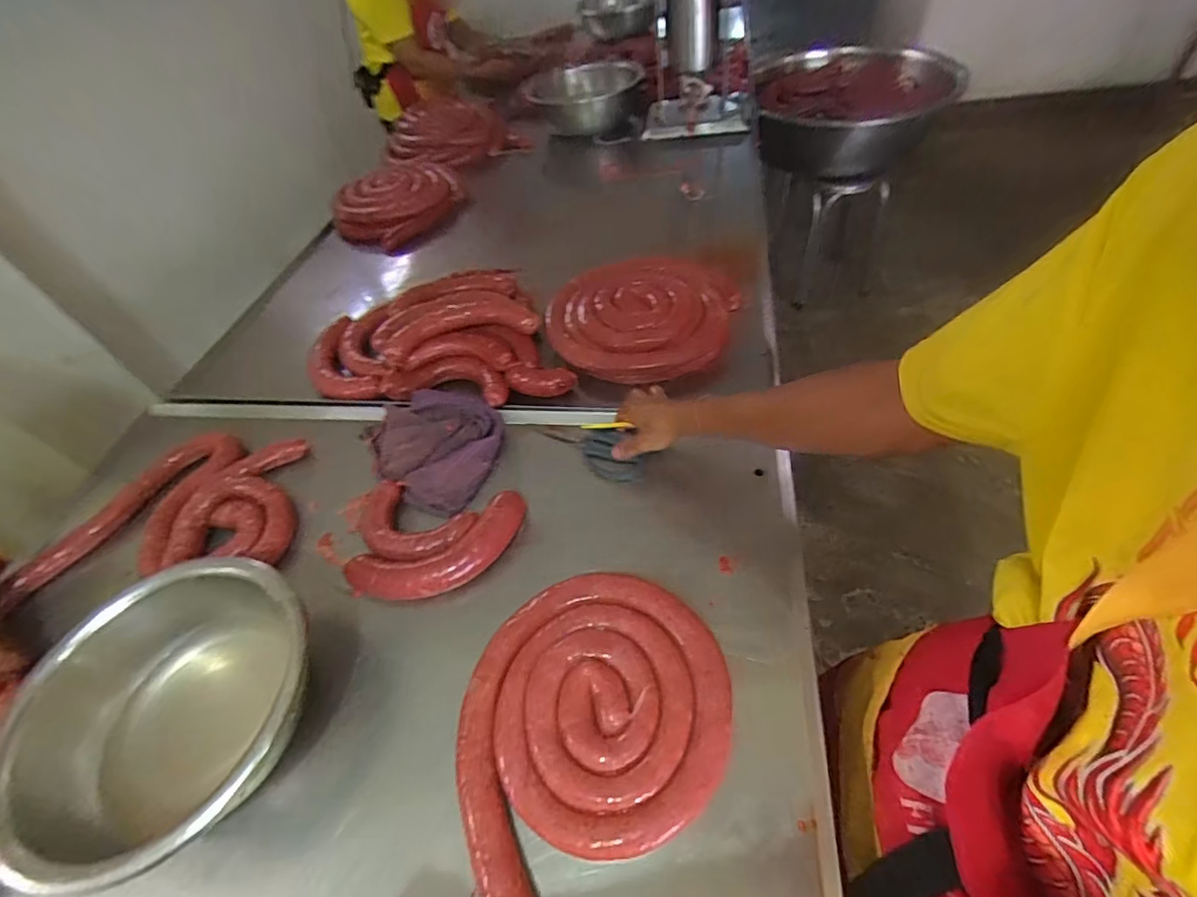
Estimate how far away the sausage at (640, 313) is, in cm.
90.9
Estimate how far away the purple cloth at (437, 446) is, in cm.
78.1
